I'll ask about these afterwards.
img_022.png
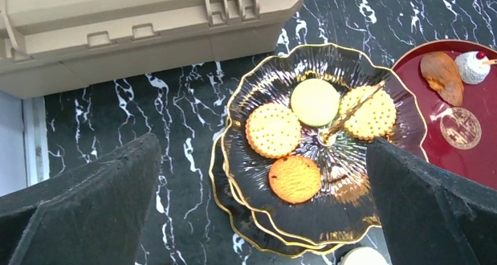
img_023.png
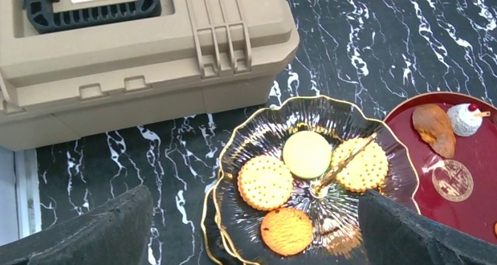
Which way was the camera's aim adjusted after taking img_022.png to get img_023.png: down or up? up
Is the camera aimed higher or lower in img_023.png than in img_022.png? higher
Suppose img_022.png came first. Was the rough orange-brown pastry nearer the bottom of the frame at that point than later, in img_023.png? no
